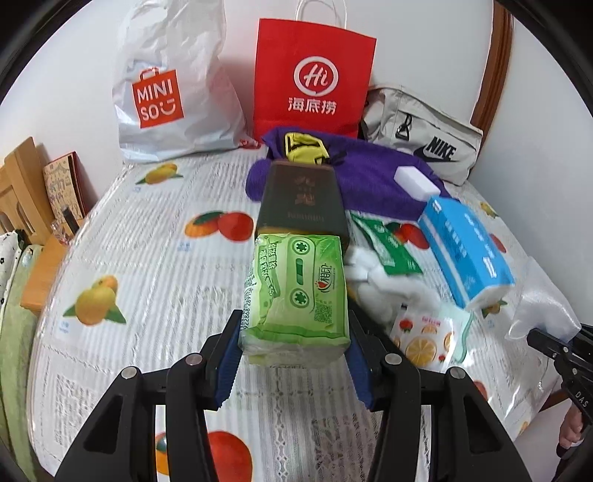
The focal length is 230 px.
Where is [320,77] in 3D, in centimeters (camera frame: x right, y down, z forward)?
(5.2, -34.2, 33.2)

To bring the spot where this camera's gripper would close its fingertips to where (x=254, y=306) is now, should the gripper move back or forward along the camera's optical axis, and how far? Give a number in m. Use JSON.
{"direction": "back", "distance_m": 0.028}

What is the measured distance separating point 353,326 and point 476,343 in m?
0.22

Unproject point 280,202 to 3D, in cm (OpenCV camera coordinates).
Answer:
(-1.1, -4.9, 20.0)

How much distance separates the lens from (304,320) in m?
0.10

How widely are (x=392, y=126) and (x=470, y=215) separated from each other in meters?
0.28

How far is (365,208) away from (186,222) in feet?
0.79

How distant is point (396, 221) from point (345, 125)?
25.7cm

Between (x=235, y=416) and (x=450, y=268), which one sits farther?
(x=450, y=268)

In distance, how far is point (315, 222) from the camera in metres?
0.19

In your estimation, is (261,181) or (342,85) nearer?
(261,181)

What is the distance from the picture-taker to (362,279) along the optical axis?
8.52 inches

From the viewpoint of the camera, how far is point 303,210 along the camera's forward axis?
196 mm

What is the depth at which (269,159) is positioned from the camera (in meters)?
0.30

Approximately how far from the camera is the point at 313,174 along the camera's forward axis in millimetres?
239

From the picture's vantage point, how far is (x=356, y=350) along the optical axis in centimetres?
9.0

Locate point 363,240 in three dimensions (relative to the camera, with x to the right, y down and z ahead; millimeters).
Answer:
(88, -21, 274)

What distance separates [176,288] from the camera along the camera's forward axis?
0.655ft

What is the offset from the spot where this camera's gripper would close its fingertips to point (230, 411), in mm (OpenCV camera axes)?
(-46, 80, 6)

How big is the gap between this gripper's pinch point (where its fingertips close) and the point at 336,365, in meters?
0.08

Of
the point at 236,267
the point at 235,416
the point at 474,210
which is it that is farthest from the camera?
the point at 474,210

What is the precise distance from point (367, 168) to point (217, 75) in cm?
32.2

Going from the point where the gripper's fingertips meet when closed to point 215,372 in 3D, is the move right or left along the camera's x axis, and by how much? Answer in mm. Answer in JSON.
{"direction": "left", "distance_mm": 28}

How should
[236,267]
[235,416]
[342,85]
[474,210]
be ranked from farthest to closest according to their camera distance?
[474,210] > [342,85] > [236,267] > [235,416]

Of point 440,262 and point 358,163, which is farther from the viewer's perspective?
point 358,163

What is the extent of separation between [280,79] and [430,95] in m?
0.47

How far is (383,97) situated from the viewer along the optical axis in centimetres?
38.0
